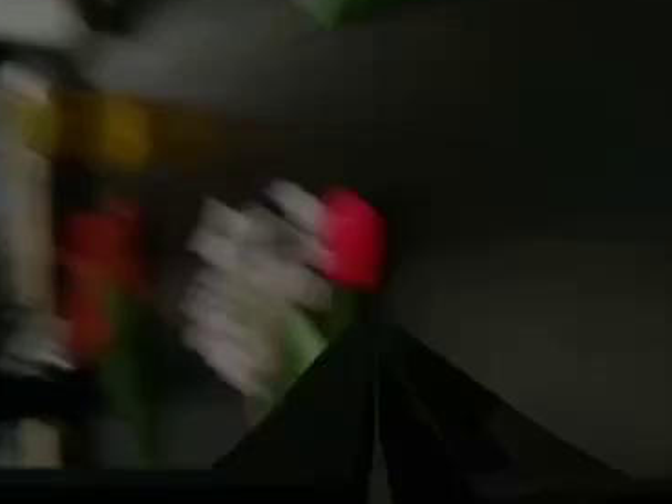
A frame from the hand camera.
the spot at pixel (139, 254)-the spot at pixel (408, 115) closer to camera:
the spot at pixel (408, 115)
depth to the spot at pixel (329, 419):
6.9 centimetres
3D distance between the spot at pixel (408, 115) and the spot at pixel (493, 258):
9.0 centimetres
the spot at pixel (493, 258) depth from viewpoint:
27.9 centimetres
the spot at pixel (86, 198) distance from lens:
60.0 centimetres
